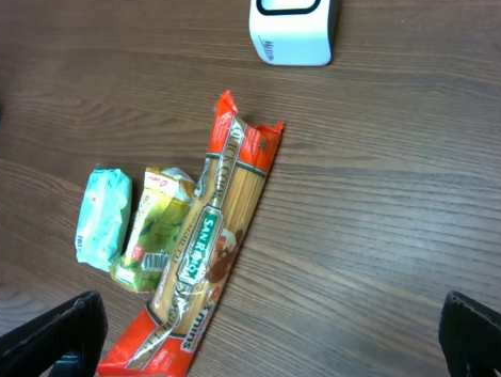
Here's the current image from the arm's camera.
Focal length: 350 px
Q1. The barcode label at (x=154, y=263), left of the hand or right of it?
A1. left

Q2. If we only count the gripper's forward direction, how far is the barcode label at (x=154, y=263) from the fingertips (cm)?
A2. around 23.2cm

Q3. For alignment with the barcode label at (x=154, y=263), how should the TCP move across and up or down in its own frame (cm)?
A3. 12.8cm to the left, 16.3cm down

